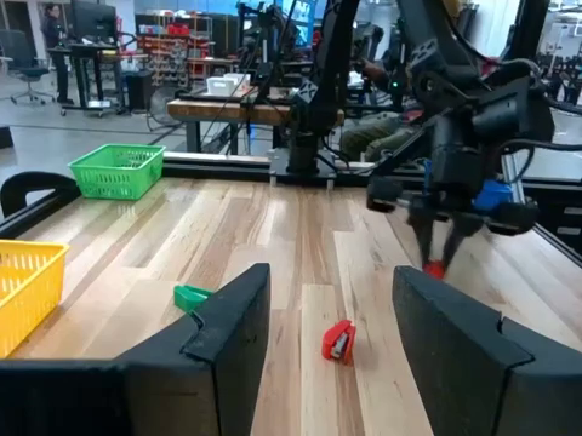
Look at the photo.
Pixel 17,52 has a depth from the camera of 413.3 centimeters.
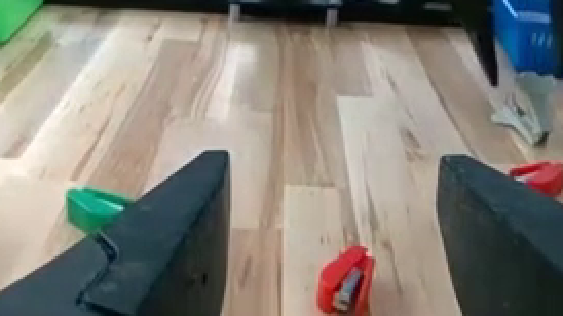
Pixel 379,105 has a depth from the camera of 55.7 centimeters.
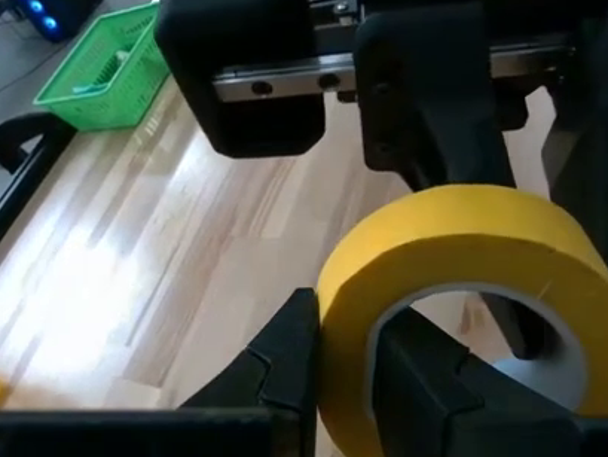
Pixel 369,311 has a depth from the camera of 8.6 centimeters.
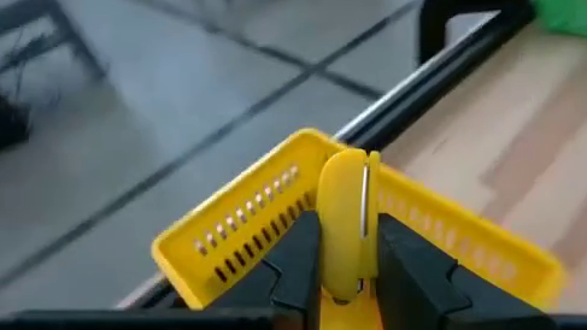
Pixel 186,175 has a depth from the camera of 169.8 centimeters.
